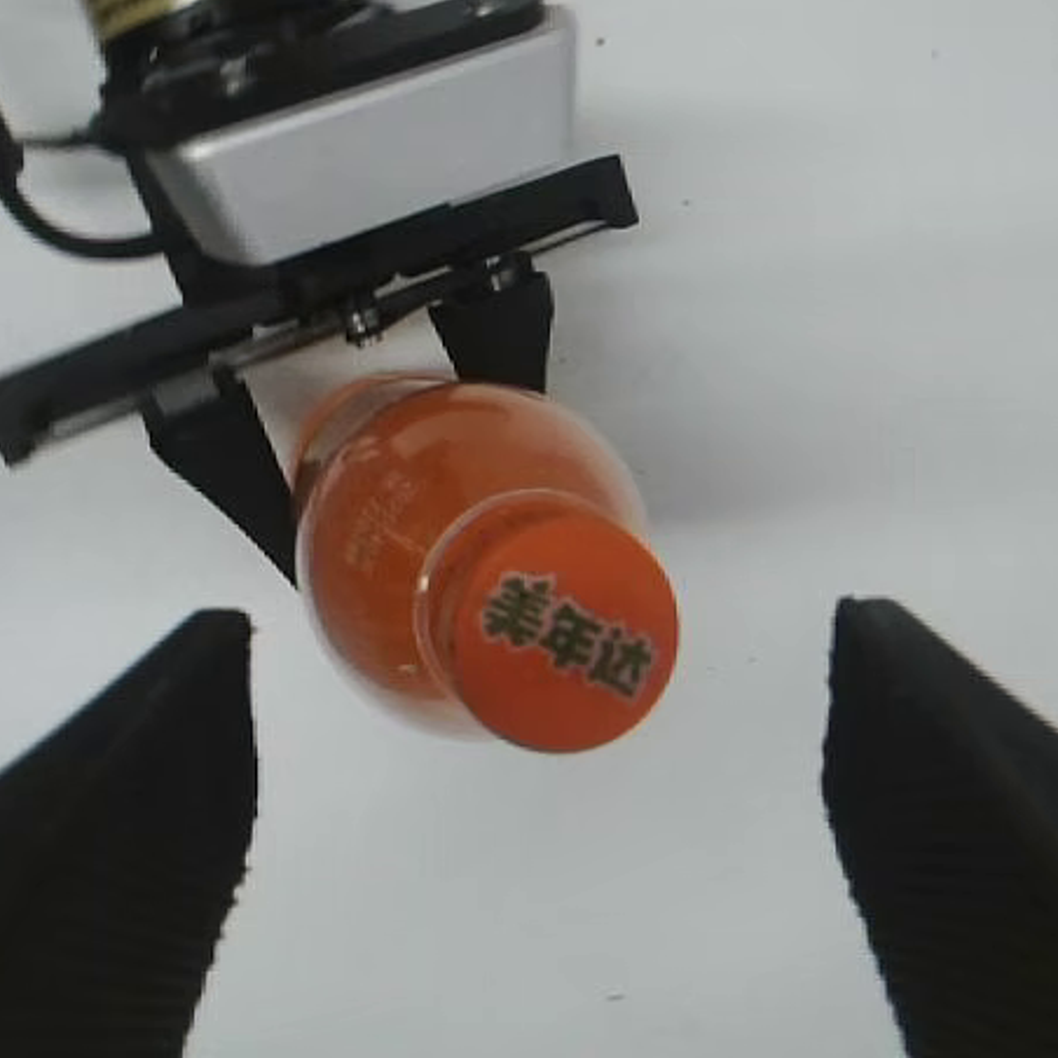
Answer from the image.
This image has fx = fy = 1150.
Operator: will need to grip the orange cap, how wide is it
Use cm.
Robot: Roughly 2.8 cm.
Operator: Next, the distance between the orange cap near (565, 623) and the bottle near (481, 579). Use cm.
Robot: roughly 1.2 cm
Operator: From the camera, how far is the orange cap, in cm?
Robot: Somewhere near 13.9 cm.
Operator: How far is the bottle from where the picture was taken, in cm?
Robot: 13.8 cm from the camera.
